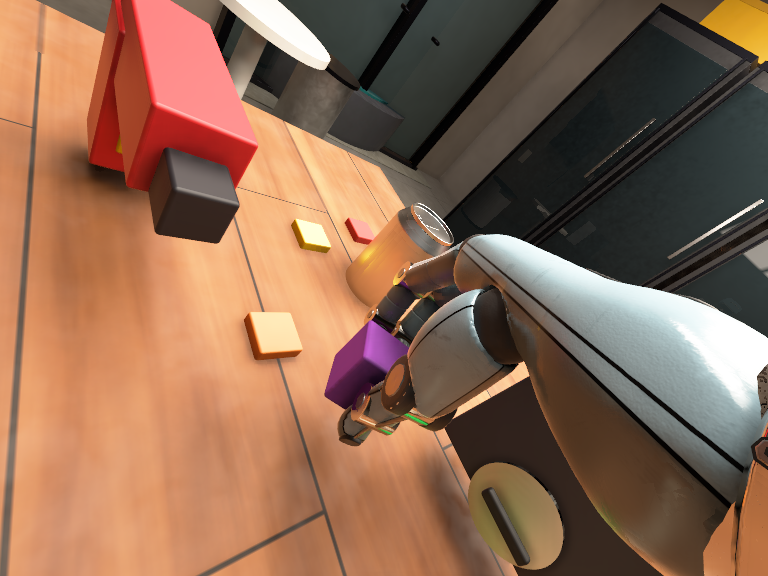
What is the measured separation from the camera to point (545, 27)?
3.503 metres

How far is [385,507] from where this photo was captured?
0.755 ft

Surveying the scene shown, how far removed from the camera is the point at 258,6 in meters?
1.388

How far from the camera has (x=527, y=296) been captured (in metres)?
0.091

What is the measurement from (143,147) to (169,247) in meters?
0.121

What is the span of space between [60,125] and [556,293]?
13.84 inches

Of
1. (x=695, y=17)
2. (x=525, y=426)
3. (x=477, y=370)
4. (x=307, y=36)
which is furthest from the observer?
(x=695, y=17)

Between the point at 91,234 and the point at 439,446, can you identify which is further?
the point at 439,446

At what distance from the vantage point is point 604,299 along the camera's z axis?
0.230 ft

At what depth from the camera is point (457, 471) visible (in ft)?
0.967

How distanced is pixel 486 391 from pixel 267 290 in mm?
281

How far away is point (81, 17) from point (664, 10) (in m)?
3.466

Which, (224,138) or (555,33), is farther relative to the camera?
(555,33)

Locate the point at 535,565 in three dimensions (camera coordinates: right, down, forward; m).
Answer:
(0.091, 0.166, 0.204)

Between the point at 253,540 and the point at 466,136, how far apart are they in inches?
186.69

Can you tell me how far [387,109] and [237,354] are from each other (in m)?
3.570

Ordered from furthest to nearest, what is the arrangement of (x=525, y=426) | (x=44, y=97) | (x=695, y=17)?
(x=695, y=17) > (x=44, y=97) > (x=525, y=426)

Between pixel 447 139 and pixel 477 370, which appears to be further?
pixel 447 139

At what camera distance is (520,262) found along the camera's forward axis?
0.105 meters

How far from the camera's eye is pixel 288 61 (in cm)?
263.6

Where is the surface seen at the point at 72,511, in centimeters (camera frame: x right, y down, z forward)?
(-12.7, 9.1, 13.9)

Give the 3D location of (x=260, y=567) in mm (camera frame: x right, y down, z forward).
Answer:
(-61, 137, 167)

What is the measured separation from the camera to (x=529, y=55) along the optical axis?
3.703 m
